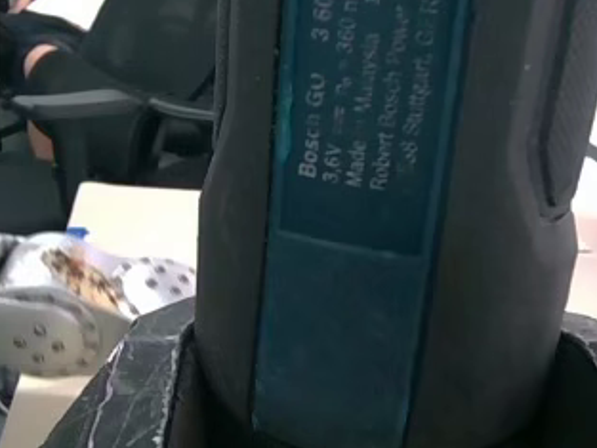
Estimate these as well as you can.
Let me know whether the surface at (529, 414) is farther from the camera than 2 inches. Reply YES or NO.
YES.
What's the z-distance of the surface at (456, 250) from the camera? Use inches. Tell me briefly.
From the viewpoint of this photo, the surface at (456, 250) is 2.4 inches away.
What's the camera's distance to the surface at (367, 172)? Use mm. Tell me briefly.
In this image, the depth of the surface at (367, 172) is roughly 61 millimeters.
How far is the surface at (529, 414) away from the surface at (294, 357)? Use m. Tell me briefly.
Between the surface at (529, 414) and the surface at (294, 357), the distance is 0.025 meters.
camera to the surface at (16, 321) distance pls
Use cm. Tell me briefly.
Looking through the camera, the surface at (16, 321) is about 31.9 centimeters away.
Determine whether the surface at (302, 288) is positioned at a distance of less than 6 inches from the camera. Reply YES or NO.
YES.
